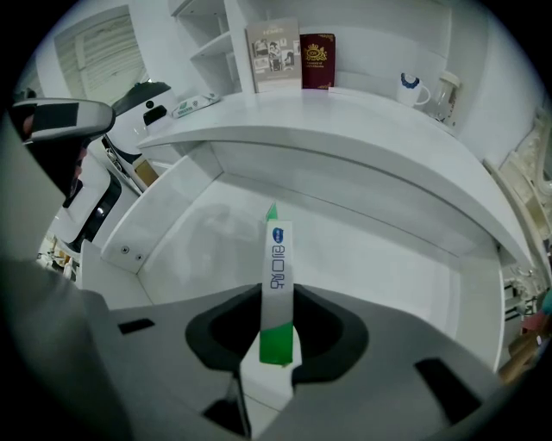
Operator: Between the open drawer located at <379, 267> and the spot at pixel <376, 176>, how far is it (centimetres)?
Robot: Roughly 11.4 centimetres.
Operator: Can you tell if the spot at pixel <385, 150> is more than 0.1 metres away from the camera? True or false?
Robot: False
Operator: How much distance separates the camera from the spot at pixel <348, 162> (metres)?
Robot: Somewhere near 0.134 metres.
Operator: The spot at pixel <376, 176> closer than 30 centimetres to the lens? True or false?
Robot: True
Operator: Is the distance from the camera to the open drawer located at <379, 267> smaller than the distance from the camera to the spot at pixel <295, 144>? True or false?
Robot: False
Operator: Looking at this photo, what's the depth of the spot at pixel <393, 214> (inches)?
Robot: Depth: 5.8 inches.
